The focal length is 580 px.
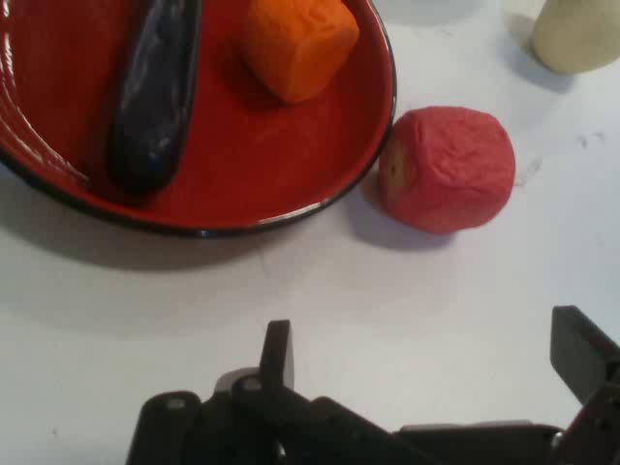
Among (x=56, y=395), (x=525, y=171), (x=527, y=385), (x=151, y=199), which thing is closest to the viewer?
(x=56, y=395)

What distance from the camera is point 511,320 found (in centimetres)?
35.1

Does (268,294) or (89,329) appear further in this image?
(268,294)

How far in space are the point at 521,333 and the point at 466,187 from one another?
0.103 meters

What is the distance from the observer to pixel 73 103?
31.2 centimetres

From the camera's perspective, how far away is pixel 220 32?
364 mm

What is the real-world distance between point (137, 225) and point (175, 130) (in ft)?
0.188

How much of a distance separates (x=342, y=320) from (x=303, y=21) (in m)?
0.163

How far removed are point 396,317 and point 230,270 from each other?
96 mm

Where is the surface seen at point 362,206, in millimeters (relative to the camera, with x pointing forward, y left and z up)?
(349, -31, 15)

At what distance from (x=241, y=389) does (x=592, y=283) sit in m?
0.326

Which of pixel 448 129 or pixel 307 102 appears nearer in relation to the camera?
pixel 448 129

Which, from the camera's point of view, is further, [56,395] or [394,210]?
[394,210]

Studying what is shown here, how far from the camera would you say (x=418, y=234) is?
0.355 metres

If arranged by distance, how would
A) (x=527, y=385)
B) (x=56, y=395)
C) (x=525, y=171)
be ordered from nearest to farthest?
(x=56, y=395) < (x=527, y=385) < (x=525, y=171)

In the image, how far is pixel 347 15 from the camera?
332 millimetres

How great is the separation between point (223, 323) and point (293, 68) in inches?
5.67

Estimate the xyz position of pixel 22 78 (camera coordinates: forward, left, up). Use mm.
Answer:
(307, 150, 80)

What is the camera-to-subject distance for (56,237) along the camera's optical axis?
28.2 cm

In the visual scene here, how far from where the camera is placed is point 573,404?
34.1cm

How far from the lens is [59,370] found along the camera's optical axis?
259 millimetres

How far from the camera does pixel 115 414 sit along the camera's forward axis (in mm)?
259

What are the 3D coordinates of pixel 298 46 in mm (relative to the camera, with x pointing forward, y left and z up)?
(316, 6, 100)
